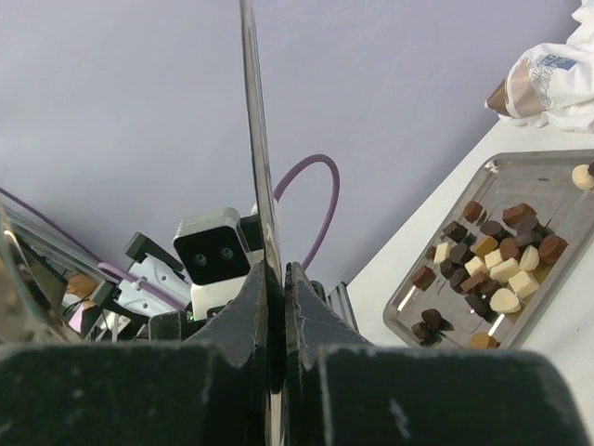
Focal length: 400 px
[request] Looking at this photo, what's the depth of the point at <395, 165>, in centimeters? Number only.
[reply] 83.1
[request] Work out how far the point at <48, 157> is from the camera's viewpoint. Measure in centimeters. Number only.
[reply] 78.5
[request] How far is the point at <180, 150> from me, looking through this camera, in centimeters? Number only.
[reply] 79.4
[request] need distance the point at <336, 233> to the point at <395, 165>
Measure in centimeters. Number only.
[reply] 19.0
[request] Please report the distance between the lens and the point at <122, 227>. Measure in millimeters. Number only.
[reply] 852
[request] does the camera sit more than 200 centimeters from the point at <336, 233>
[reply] no
